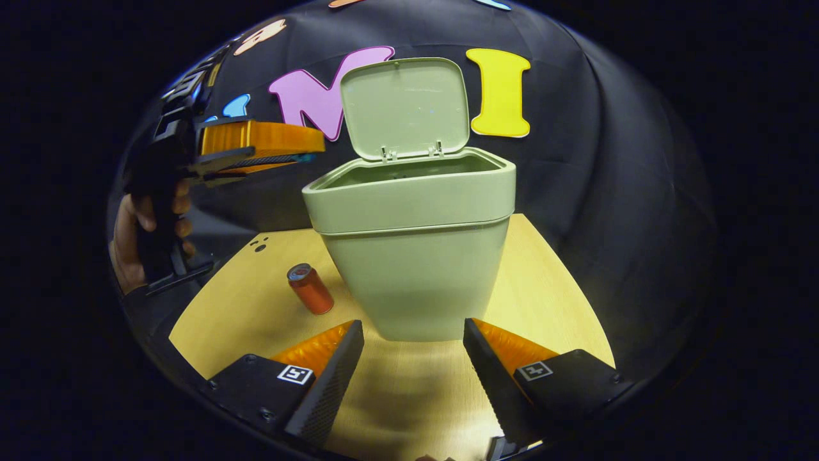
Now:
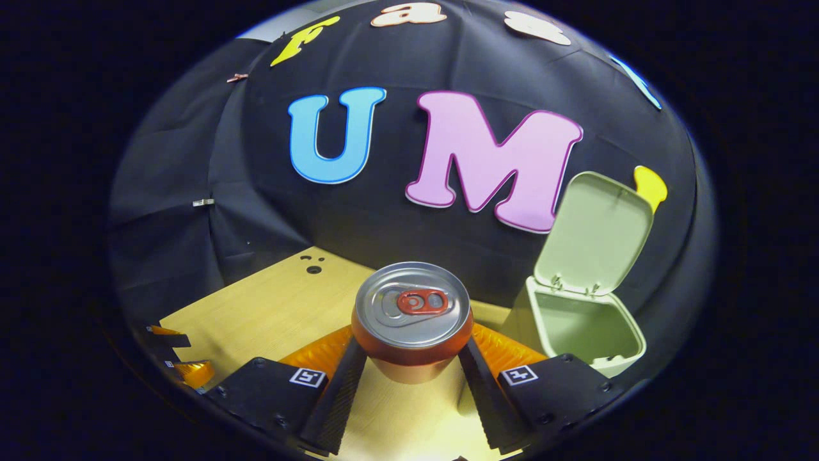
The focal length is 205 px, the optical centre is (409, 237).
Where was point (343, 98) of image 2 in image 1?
[225, 112]
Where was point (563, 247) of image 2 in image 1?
[371, 125]
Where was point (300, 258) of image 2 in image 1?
[250, 245]
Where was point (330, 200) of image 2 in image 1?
[246, 184]
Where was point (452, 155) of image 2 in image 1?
[301, 111]
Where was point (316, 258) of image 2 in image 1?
[262, 240]
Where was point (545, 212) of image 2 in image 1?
hidden
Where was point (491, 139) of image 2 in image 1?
[323, 88]
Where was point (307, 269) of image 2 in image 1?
[255, 250]
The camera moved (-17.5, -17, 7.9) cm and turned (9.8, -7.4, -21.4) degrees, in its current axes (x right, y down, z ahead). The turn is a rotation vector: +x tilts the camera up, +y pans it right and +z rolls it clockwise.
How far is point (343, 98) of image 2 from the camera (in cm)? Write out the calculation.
Same point in image 1: (225, 112)
Lens distortion: too large to triangulate
Depth by eye ≈ 38.4 cm
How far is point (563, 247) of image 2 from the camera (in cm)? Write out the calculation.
Same point in image 1: (371, 125)
Lens distortion: too large to triangulate
Depth by eye ≈ 23.2 cm
